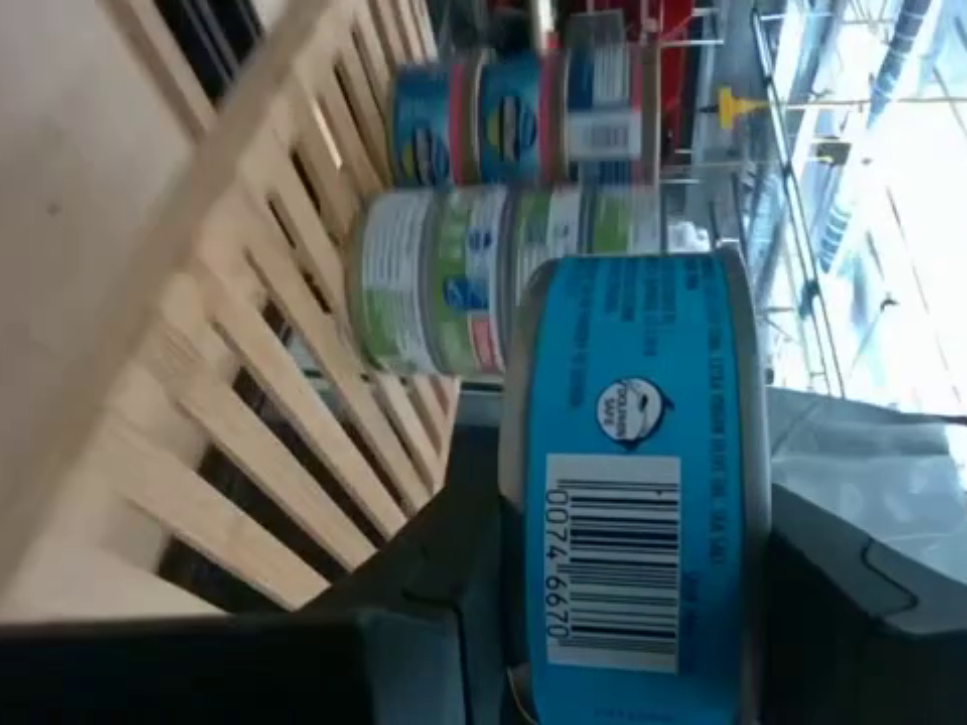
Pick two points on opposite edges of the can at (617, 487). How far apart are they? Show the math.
Real size ~ 3.4 cm
Opposite edges: (500, 487), (770, 487)
Size in pixels = 770 - 500 = 270 px
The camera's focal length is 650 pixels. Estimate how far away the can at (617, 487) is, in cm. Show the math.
Depth = focal length * real size / size in pixels = 650 * 3.4 / 270 = 8.2 cm
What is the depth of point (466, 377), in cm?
29.2
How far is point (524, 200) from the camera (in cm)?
26.8
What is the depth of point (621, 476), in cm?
8.3
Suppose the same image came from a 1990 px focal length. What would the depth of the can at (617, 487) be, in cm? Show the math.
Depth = focal length * real size / size in pixels = 1990 * 3.4 / 270 = 25.1 cm
